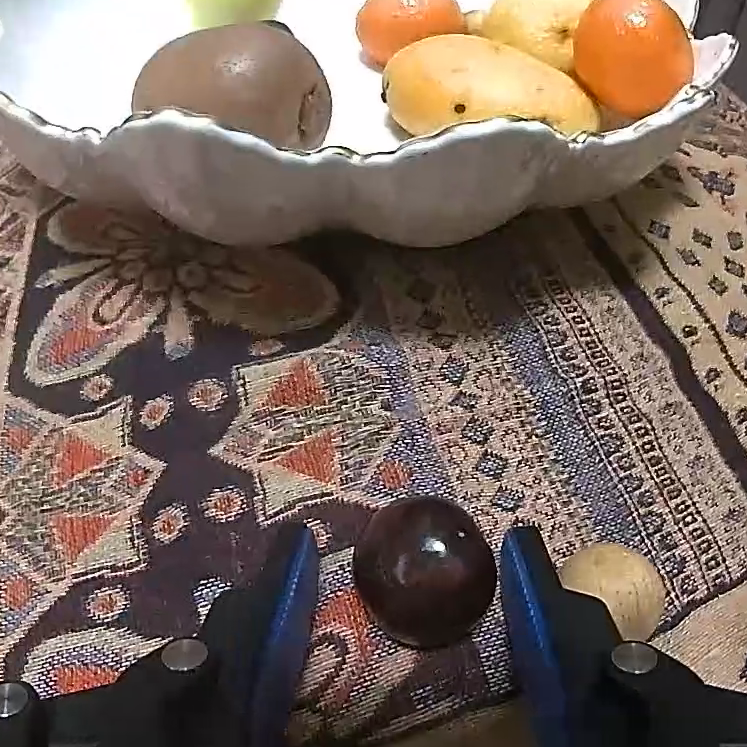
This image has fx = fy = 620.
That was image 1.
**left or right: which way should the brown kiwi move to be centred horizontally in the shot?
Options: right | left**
right

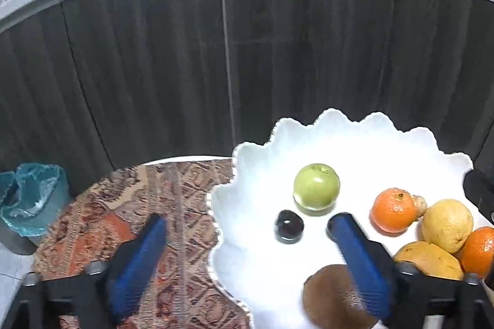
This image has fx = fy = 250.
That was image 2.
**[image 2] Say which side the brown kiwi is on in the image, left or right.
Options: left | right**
right

